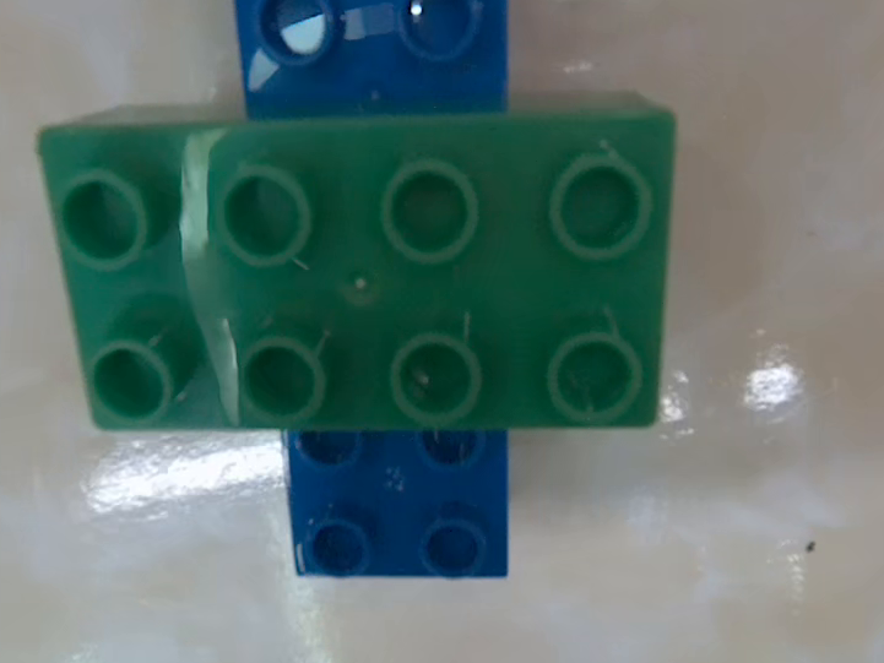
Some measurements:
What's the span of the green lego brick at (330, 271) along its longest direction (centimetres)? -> 6.1 cm.
